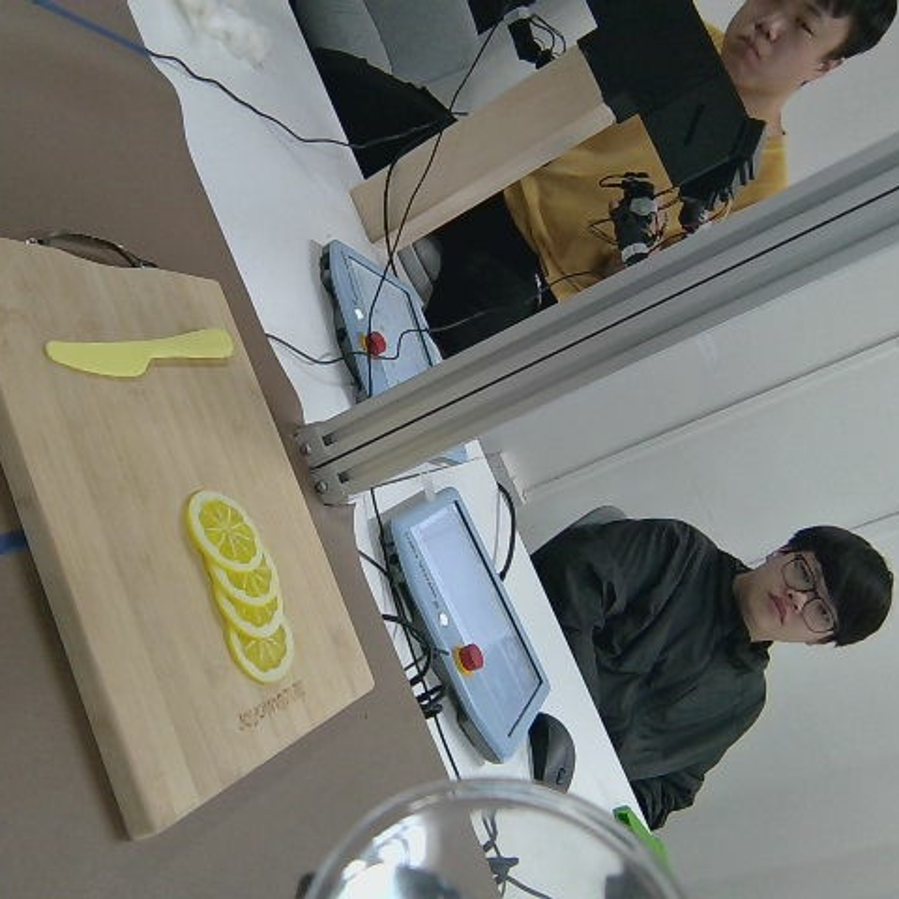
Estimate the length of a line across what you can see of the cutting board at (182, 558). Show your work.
True size ≈ 32.4 cm
Endpoints: (79, 258), (254, 769)
Size in the image = √((254 - 79)² + (769 - 258)²) = 540 px
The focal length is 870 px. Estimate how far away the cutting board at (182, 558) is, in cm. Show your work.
Depth = focal length · true size / size in the image = 870 · 32.4 / 540 = 52.2 cm
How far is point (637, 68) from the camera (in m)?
1.166
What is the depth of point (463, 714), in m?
0.961
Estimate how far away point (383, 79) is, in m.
1.546
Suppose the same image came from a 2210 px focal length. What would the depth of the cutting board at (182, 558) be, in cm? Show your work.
Depth = focal length · true size / size in the image = 2210 · 32.4 / 540 = 132.6 cm
